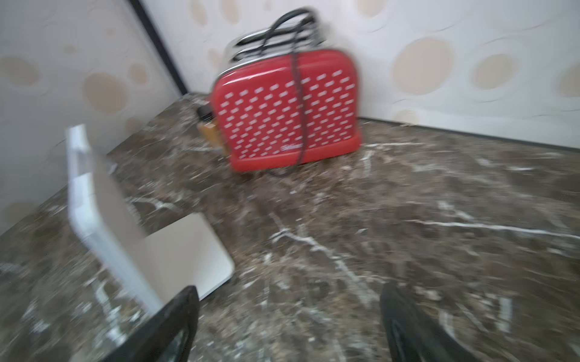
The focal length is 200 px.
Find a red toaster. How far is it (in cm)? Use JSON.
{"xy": [289, 109], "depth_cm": 32.9}
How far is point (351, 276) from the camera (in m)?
0.28
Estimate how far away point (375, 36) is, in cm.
40.3
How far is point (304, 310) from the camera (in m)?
0.27
